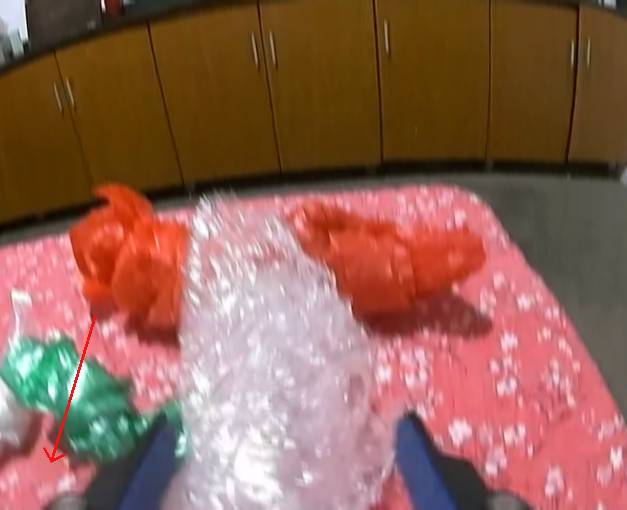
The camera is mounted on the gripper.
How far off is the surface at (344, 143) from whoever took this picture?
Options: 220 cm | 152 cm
152 cm
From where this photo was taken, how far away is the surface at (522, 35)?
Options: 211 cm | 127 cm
127 cm
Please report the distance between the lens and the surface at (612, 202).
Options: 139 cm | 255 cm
139 cm
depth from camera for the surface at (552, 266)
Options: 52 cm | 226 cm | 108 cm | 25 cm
108 cm
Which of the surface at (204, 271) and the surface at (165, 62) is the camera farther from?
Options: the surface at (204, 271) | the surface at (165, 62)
the surface at (165, 62)
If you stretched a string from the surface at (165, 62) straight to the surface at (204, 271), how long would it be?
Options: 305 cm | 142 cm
142 cm
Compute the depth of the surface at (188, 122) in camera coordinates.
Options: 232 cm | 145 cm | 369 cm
145 cm
